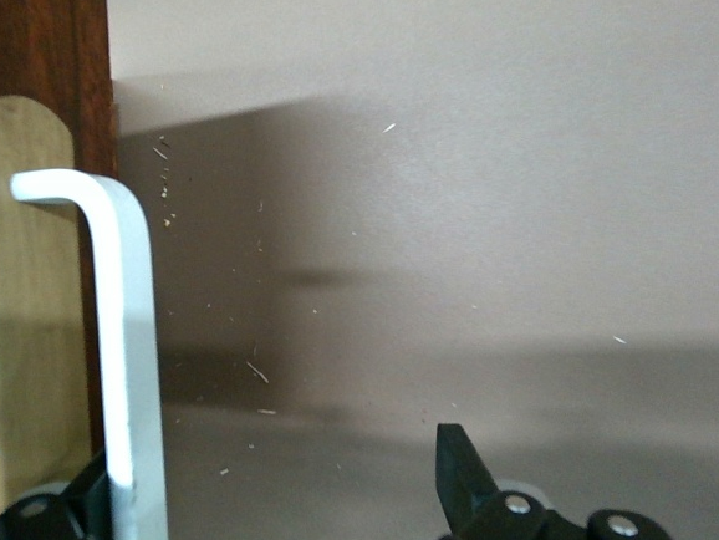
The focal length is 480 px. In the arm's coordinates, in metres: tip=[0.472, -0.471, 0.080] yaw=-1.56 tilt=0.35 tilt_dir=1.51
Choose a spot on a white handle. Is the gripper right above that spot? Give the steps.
White handle: at (111, 207)
Where the gripper would land: (367, 367)
Gap right in the picture: about -0.024 m
Gap up in the picture: about 0.078 m
Picture right, in the arm's axes = (cos(yaw), sin(yaw)) = (cos(-1.56), sin(-1.56)) = (0.011, -1.000)
Picture up, in the arm's axes = (-sin(yaw), cos(yaw)) = (1.000, 0.011)
Move = gap right * picture right + gap up * picture up = -0.024 * (0.011, -1.000) + 0.078 * (1.000, 0.011) = (0.078, 0.025) m
New position = tip + move = (0.472, -0.471) + (0.078, 0.025) = (0.550, -0.446) m
Distance to move = sqrt(0.078^2 + 0.025^2) = 0.082 m
Lined up (within 0.02 m)? 0.082 >= 0.02, so no
